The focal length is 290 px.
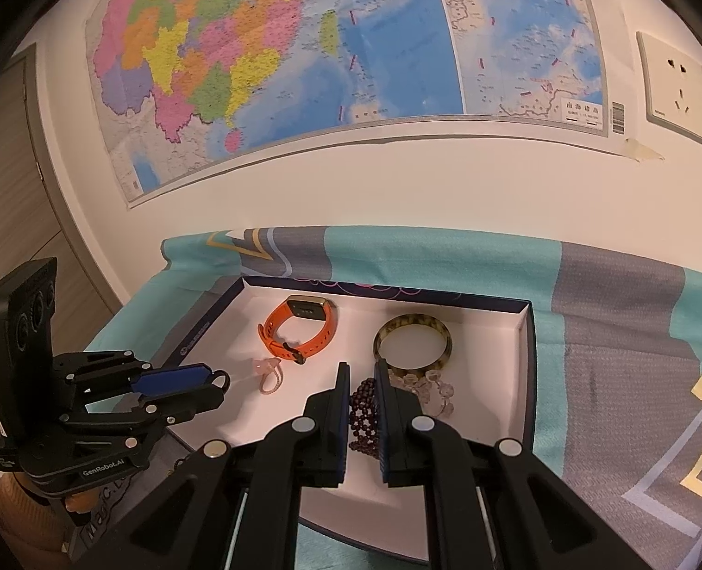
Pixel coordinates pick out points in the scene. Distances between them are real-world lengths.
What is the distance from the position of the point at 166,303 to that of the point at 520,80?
52.1 centimetres

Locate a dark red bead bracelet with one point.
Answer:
(363, 416)

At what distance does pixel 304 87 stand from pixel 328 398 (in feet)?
0.94

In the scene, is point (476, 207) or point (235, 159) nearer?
point (476, 207)

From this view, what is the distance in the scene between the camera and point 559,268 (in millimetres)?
215

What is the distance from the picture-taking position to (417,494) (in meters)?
0.13

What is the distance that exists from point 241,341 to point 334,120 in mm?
242

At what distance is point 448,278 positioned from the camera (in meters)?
0.28

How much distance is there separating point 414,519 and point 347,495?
0.04 m

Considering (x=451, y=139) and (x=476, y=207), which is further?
(x=476, y=207)

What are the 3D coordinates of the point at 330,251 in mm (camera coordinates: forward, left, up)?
(330, 24, 39)

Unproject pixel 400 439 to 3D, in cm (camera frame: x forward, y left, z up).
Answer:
(7.3, -1.4, -4.5)

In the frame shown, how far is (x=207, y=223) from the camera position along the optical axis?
44.3 centimetres

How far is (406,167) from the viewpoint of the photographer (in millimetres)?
254

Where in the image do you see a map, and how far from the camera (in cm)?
(312, 73), 22.4 cm

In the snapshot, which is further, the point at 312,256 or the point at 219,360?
the point at 312,256

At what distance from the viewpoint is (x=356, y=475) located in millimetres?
148

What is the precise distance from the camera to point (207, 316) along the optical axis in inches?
10.84

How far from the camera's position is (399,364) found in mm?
208
